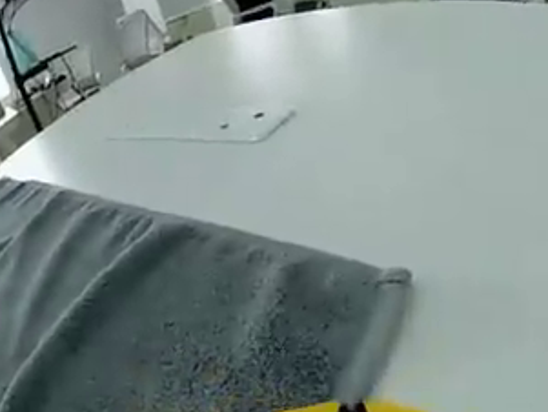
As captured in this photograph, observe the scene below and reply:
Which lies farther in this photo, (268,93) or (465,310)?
(268,93)

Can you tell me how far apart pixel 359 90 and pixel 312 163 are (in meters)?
0.124

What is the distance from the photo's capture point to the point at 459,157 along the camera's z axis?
0.211 m

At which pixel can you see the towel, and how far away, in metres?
(104, 352), 0.174 metres

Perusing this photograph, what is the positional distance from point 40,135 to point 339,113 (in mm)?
732

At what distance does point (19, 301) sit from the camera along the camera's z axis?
0.239 meters

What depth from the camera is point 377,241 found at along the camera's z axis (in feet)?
0.583

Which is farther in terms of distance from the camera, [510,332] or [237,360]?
[237,360]

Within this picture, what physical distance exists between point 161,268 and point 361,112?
0.192m

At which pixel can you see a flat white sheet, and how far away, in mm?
(223,128), 352 mm

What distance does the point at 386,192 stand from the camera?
0.205 m

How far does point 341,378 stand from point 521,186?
0.138 meters

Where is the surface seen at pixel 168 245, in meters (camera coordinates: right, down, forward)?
(-0.064, 0.023, 0.227)

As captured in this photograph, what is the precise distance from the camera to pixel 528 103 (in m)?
0.241

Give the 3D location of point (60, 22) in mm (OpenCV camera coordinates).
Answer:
(-2765, -2280, 3907)

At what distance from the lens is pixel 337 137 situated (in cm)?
27.2

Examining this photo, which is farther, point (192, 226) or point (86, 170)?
point (86, 170)

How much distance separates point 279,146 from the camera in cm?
28.8

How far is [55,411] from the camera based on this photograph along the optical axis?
152mm
